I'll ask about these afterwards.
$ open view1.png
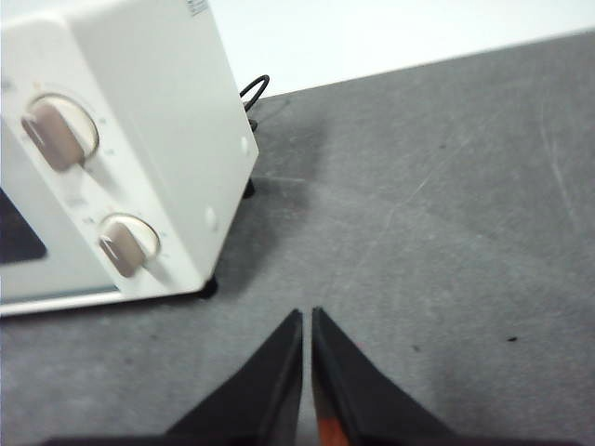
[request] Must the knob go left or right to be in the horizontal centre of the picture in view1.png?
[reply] right
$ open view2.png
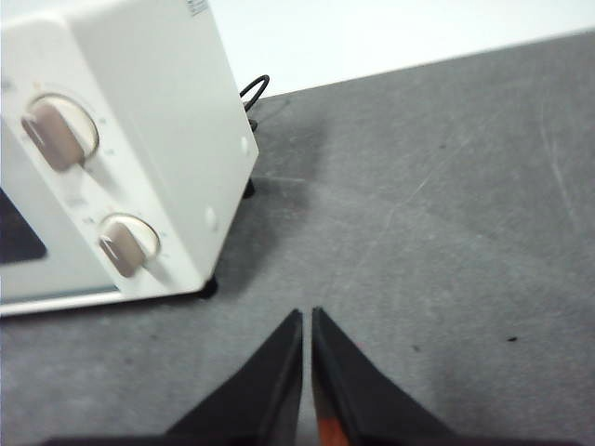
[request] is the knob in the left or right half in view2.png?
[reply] left
